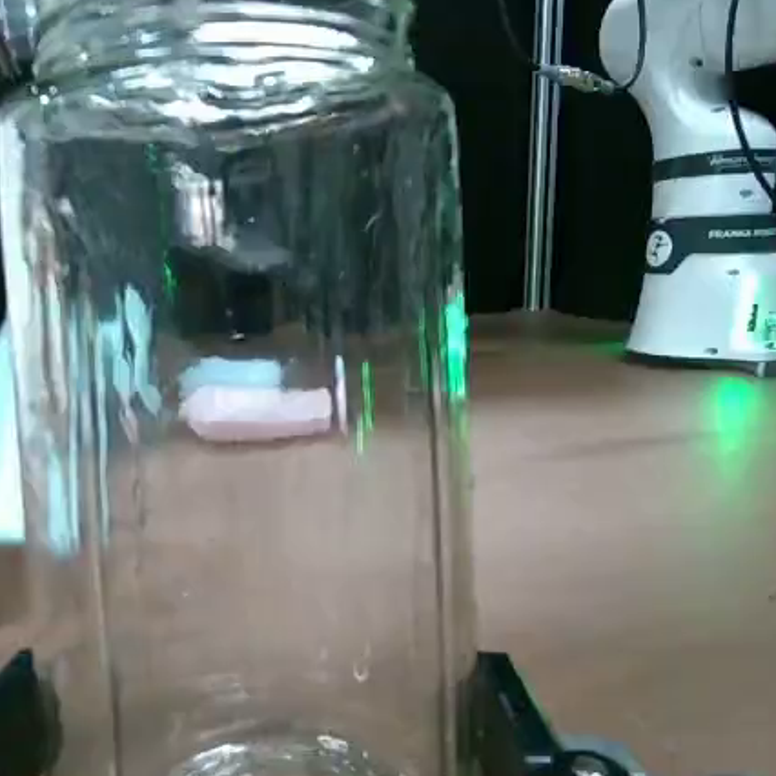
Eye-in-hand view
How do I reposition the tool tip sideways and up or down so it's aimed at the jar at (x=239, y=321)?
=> left by 0.2 centimeters; up by 7.3 centimeters
